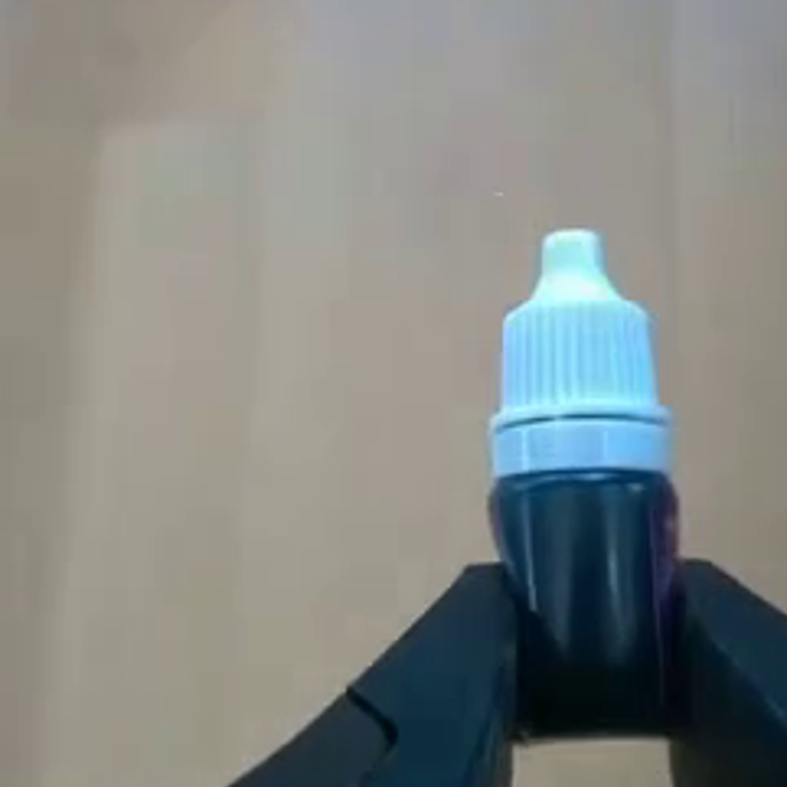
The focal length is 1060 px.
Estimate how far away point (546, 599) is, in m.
0.091
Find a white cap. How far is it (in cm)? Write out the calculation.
Location: (576, 419)
Opposite edges: (506, 354), (653, 351)
Size in the image = sqrt((653 - 506)^2 + (354 - 351)^2) = 147 px
True size: about 1.4 cm
Distance from the camera = focal length * true size / size in the image = 1060 * 1.4 / 147 = 10.1 cm
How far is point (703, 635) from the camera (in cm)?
8.5
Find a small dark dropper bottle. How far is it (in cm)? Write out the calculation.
Location: (586, 497)
Opposite edges: (575, 232), (589, 732)
Size in the image = sqrt((589 - 575)^2 + (732 - 232)^2) = 500 px
True size: about 4.8 cm
Distance from the camera = focal length * true size / size in the image = 1060 * 4.8 / 500 = 10.2 cm
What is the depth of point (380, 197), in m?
0.229
